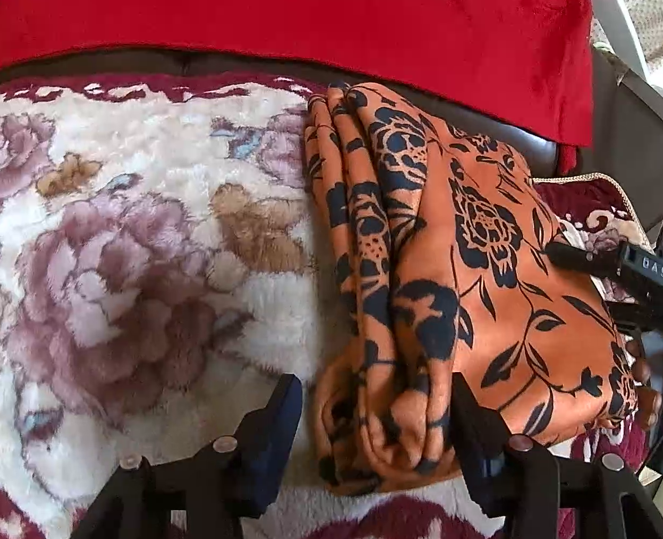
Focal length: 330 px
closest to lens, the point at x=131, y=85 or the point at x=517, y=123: point at x=131, y=85
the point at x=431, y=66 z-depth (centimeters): 35.5
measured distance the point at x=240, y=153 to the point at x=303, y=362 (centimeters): 14.6
